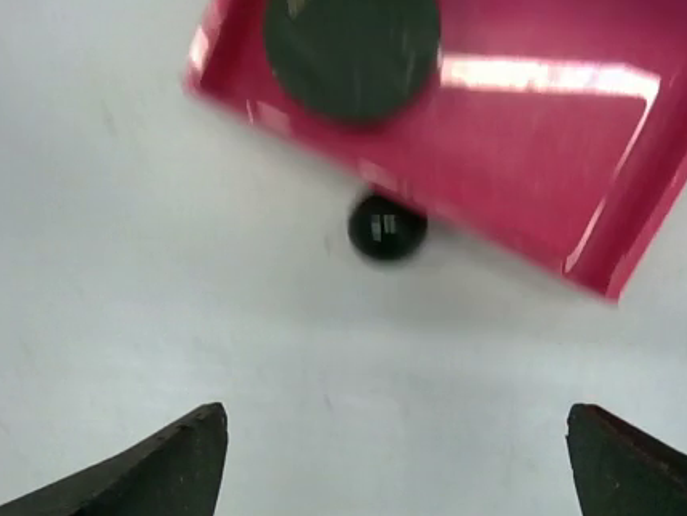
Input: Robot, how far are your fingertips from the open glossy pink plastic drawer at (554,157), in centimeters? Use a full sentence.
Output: The distance from the fingertips to the open glossy pink plastic drawer at (554,157) is 14.9 cm.
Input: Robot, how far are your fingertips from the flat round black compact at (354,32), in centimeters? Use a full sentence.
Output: The distance from the fingertips to the flat round black compact at (354,32) is 13.6 cm.
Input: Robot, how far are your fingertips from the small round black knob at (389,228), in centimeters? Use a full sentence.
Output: The distance from the fingertips to the small round black knob at (389,228) is 9.6 cm.
